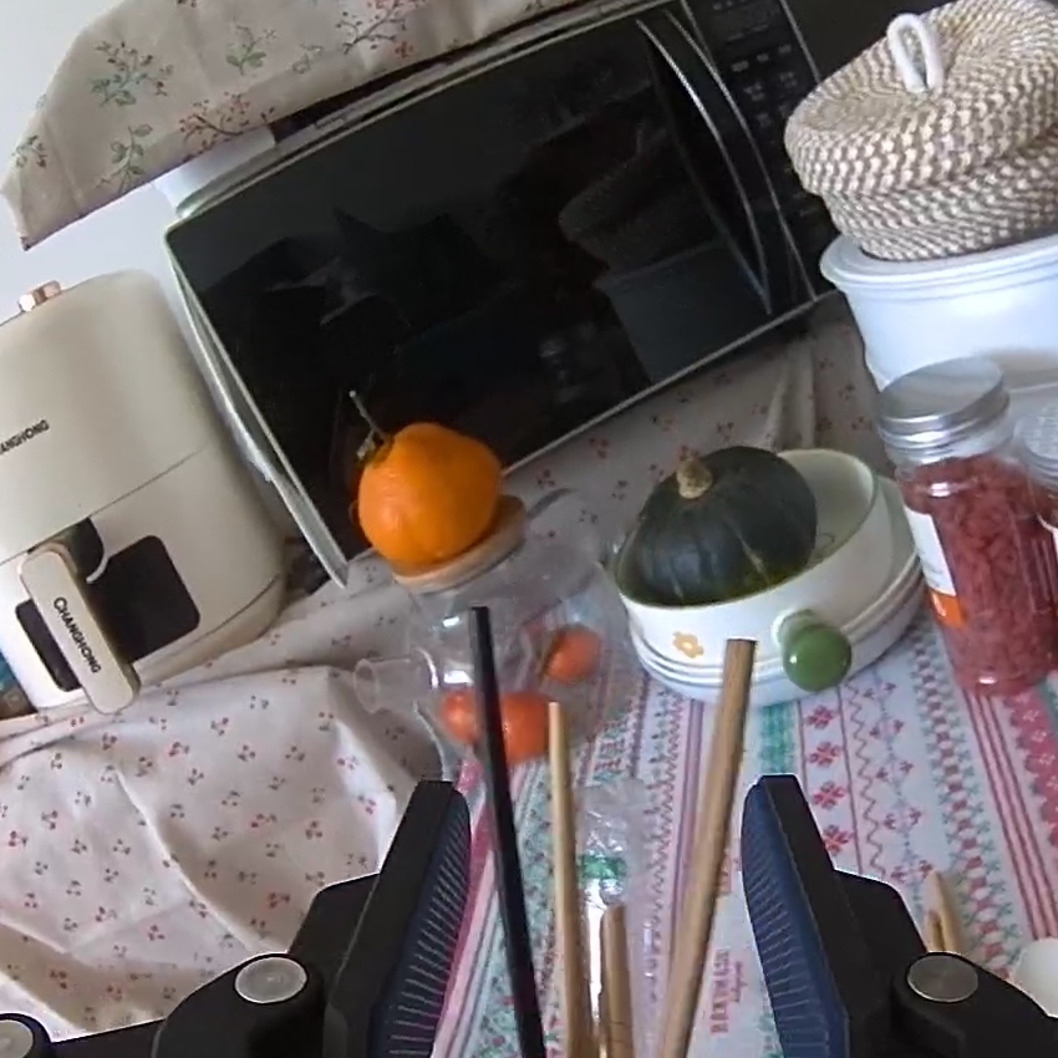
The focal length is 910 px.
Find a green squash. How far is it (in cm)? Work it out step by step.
Location: (731, 522)
Opposite edges: (624, 543), (815, 508)
Size in pixels = √((815 − 624)² + (543 − 508)²) = 194 px
Real size ≈ 10.4 cm
Depth = focal length × real size / size in pixels = 910 × 10.4 / 194 = 48.8 cm
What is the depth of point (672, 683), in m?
0.474
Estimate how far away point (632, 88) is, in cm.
55.0
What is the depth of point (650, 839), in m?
0.421
